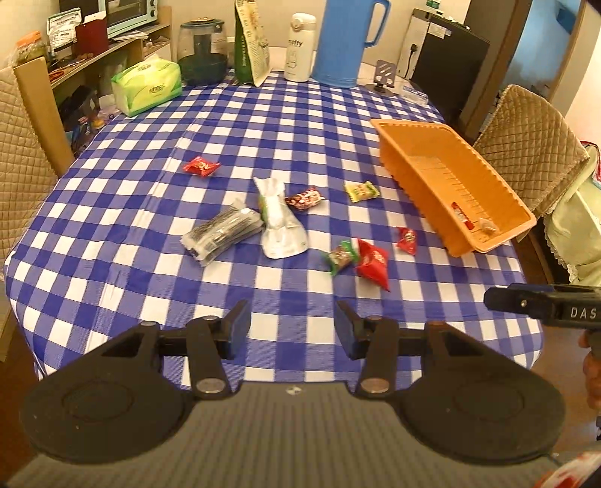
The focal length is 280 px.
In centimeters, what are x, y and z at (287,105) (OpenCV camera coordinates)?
(-1.4, -28.2, 55.1)

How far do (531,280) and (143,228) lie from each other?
2063 mm

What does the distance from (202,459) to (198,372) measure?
30 millimetres

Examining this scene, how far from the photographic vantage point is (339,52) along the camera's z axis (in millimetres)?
604

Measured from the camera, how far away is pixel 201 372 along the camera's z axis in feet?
0.213

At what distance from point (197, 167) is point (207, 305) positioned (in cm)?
20.2

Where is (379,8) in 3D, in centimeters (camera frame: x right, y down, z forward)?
(41.7, -111.0, 97.1)

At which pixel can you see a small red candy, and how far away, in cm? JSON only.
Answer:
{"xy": [407, 240], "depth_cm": 33.7}

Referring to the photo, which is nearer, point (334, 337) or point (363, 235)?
point (334, 337)

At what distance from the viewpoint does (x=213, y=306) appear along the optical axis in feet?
0.875

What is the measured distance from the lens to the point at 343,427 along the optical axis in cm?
4.7

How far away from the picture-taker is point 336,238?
1.122 feet

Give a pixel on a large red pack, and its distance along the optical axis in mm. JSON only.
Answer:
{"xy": [372, 263], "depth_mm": 287}

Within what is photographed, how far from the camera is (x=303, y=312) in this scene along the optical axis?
27.5cm

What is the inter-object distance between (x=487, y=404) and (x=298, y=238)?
279 mm

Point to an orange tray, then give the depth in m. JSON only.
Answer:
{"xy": [409, 130], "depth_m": 0.451}

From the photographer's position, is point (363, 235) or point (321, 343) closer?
point (321, 343)

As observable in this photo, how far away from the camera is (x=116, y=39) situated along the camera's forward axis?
78.5 centimetres

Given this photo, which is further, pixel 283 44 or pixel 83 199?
pixel 283 44

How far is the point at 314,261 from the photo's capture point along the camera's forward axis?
31.4 centimetres

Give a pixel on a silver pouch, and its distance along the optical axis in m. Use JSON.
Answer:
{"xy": [280, 222], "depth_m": 0.321}

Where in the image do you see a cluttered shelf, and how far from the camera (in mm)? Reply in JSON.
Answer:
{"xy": [86, 63], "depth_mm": 629}

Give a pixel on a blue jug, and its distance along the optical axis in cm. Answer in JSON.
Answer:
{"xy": [343, 41], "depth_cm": 57.9}
